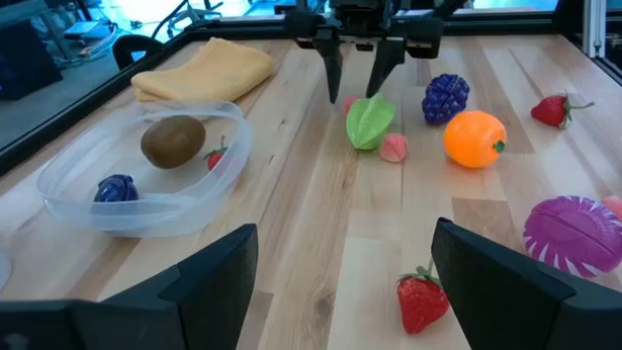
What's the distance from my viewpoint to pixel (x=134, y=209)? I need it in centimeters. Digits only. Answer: 24.8
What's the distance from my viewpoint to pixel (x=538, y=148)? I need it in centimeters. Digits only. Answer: 33.6
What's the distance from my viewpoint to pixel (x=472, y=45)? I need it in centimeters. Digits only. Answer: 57.2
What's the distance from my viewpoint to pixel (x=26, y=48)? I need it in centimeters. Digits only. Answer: 278.6
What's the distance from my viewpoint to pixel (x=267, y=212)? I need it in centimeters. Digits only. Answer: 29.6
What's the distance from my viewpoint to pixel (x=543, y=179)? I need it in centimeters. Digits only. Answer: 30.0
